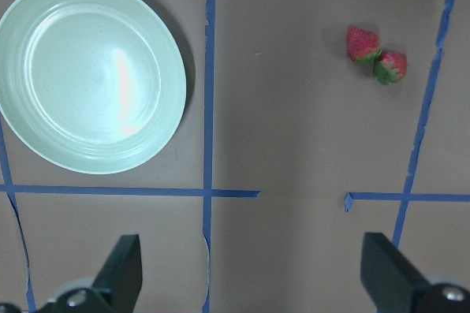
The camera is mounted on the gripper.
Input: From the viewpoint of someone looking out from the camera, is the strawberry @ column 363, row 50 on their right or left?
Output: Right.
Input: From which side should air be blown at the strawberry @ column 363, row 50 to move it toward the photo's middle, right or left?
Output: Right.
